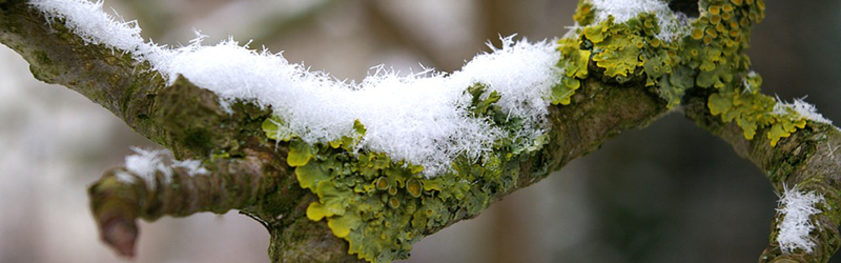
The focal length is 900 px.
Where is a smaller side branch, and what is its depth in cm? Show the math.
Position in the image: (171, 196)
Opposite edges: (93, 213), (273, 178)
Size in the image = √((273 - 93)² + (213 - 178)²) = 183 px
Actual size ≈ 3.6 cm
Distance from the camera = focal length × actual size / size in the image = 900 × 3.6 / 183 = 17.7 cm
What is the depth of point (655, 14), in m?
0.259
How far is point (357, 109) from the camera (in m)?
0.220
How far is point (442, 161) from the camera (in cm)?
22.3
